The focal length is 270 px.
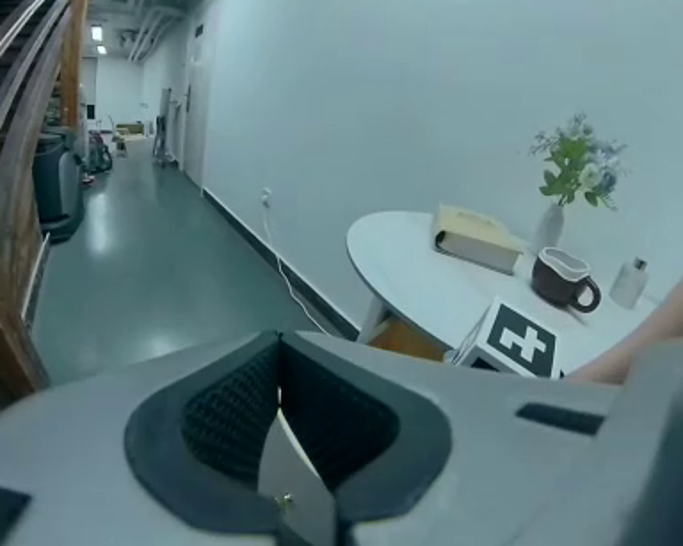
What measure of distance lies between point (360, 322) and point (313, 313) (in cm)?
26.9

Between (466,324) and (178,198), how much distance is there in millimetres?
2521

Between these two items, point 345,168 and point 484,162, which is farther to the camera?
point 345,168

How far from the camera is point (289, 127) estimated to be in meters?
1.237

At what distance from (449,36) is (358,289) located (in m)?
0.993

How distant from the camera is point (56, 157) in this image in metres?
0.880

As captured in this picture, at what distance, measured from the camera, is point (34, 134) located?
0.679 m

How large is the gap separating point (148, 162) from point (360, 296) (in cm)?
344.2

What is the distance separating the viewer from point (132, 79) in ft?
8.318

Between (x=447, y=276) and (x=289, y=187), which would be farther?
(x=289, y=187)

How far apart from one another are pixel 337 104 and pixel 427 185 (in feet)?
1.745

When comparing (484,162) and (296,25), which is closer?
(484,162)

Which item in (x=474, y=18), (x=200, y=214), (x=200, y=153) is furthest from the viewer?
(x=200, y=153)

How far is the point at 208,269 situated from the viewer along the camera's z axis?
4.682ft

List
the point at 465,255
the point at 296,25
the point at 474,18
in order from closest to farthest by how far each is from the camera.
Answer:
1. the point at 465,255
2. the point at 474,18
3. the point at 296,25

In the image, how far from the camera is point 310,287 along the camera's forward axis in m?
1.408

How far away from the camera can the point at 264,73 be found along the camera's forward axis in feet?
4.136

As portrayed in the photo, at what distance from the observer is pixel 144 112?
290.7cm

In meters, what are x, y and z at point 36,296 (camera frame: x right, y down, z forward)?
(-1.344, 0.209, 0.766)

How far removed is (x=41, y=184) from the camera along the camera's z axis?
85.9 cm

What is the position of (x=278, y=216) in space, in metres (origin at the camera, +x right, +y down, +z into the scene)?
(-0.353, -0.318, 1.475)

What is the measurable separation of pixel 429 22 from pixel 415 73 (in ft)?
0.607

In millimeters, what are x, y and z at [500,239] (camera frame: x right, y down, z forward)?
(304, -52, 500)
